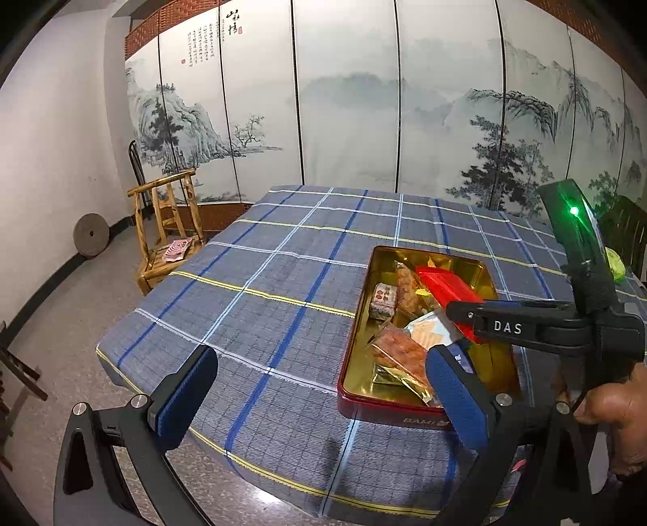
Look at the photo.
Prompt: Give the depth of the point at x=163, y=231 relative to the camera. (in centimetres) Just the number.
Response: 111.6

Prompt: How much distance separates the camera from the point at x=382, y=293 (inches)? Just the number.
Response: 12.2

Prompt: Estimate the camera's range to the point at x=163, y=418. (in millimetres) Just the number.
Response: 58

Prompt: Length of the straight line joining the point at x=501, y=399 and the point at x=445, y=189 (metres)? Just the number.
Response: 1.221

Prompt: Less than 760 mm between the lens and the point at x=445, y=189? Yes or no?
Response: No

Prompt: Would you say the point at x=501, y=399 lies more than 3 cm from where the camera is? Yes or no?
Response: Yes

